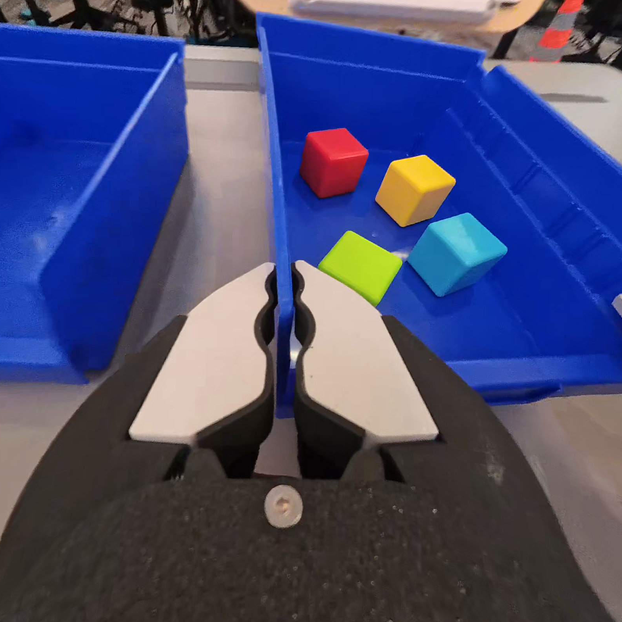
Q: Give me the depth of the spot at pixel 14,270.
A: 224 mm
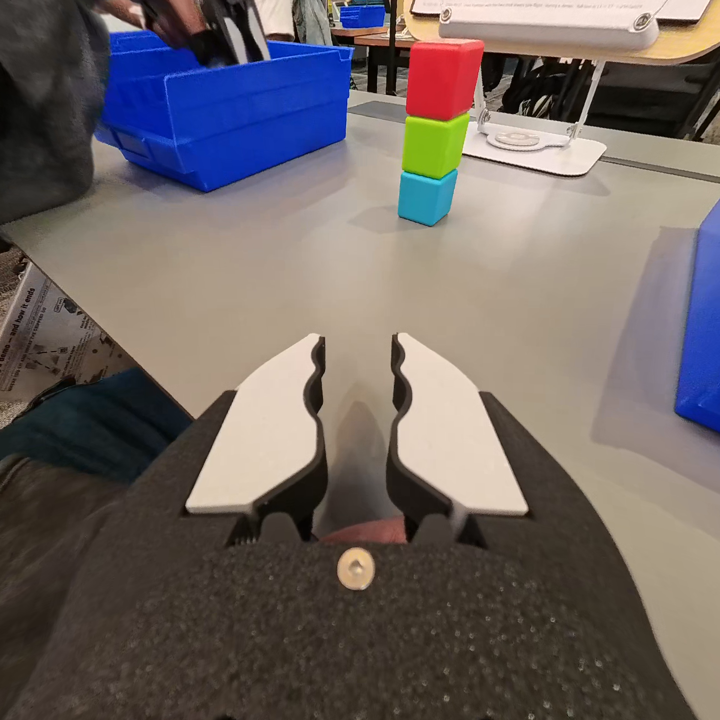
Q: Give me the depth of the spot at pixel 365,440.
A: 158 mm
